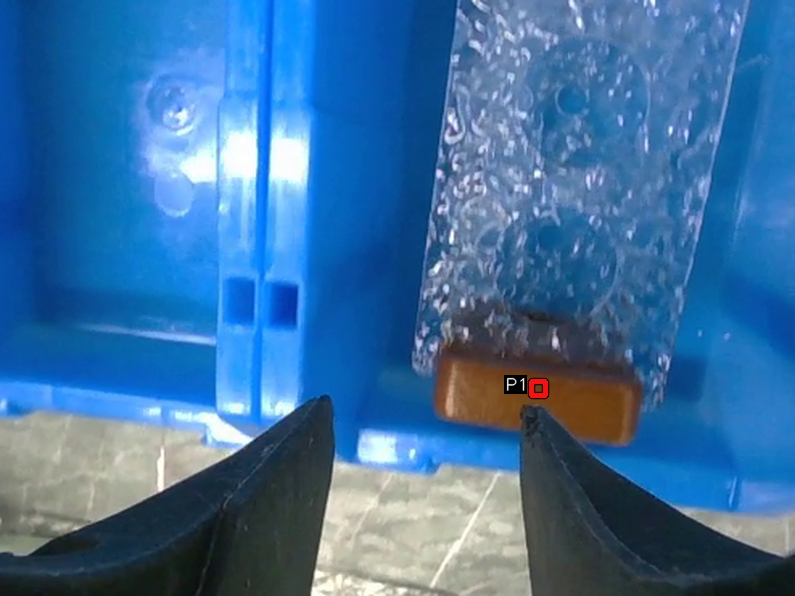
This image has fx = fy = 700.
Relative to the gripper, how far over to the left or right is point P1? 1.2 inches right, more or less.
